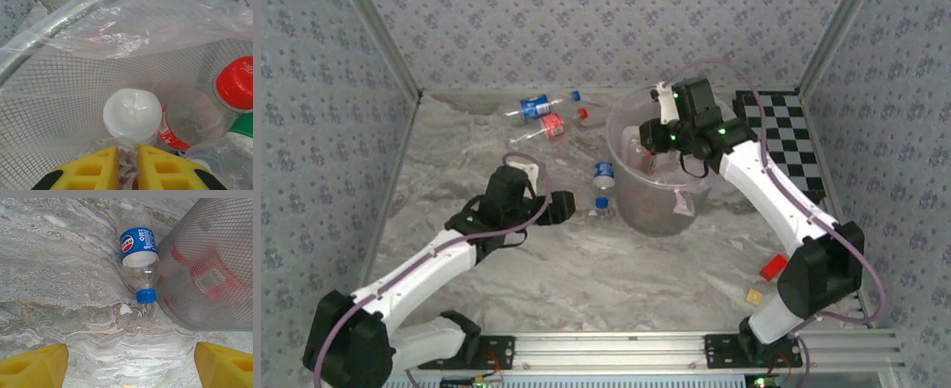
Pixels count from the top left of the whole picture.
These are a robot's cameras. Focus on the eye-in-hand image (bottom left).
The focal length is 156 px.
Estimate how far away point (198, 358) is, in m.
0.09
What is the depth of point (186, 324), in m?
0.28
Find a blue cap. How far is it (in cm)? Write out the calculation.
Location: (146, 296)
Opposite edges: (136, 297), (156, 295)
Size in pixels = √((156 - 136)² + (297 - 295)²) = 20 px
Physical size ≈ 3.1 cm
Distance from the camera = focal length · physical size / size in pixels = 156 · 3.1 / 20 = 24.2 cm
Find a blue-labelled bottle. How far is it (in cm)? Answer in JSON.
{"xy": [138, 243], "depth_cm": 23.4}
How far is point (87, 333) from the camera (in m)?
0.22
